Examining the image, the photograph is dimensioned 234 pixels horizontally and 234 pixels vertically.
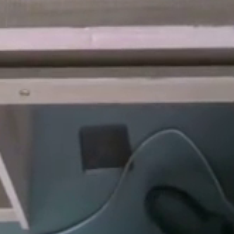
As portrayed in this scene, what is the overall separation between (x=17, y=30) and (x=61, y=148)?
26.40 inches

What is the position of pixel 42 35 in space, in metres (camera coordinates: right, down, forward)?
(-0.056, -0.059, 0.341)

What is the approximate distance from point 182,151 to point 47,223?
1.032 ft

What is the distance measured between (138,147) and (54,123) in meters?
0.189

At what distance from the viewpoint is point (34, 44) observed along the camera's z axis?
0.345 metres

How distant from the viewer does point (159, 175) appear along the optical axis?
97.5cm

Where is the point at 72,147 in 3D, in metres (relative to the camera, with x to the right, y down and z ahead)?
(-0.097, 0.065, 0.993)

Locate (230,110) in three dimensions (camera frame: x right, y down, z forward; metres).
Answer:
(0.243, -0.014, 1.056)

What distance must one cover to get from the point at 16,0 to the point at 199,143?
728 millimetres

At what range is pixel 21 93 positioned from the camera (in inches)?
17.52

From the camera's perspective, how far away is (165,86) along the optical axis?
0.447m

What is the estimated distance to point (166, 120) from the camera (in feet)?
3.396

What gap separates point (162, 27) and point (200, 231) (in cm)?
65.2

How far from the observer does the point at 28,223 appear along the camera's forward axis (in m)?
0.910

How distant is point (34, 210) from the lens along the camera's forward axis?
92.7 cm

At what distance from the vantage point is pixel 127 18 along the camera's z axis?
34.5 centimetres

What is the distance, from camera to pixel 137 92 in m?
0.456

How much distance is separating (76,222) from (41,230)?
0.070 metres
